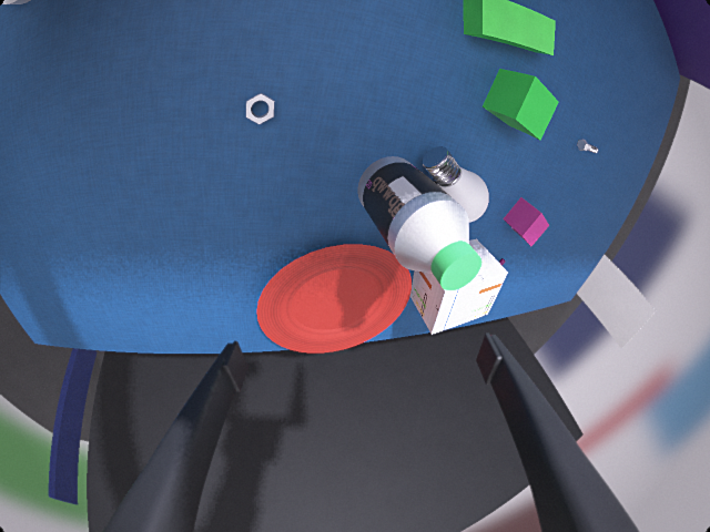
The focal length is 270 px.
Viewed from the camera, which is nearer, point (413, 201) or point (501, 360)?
point (501, 360)

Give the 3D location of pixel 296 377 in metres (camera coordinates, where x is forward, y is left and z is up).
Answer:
(0.580, 0.133, -0.254)

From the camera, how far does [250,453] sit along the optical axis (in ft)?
1.364

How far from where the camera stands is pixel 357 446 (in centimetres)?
48.1

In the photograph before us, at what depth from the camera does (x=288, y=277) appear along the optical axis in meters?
0.264

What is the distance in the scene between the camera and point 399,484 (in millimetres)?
423

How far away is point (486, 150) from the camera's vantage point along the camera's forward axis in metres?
0.242

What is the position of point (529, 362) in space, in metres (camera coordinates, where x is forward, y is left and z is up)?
(0.749, -0.585, -0.325)

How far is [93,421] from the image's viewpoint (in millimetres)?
323

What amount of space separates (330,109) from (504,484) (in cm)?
76.9

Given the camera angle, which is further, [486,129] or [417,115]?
[486,129]

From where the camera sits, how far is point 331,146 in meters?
0.203

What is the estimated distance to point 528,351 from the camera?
0.788 meters

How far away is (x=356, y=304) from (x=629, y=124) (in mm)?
578

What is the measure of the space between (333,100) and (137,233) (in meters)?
0.204

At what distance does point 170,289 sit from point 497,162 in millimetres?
376

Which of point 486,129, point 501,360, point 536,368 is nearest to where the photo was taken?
point 501,360
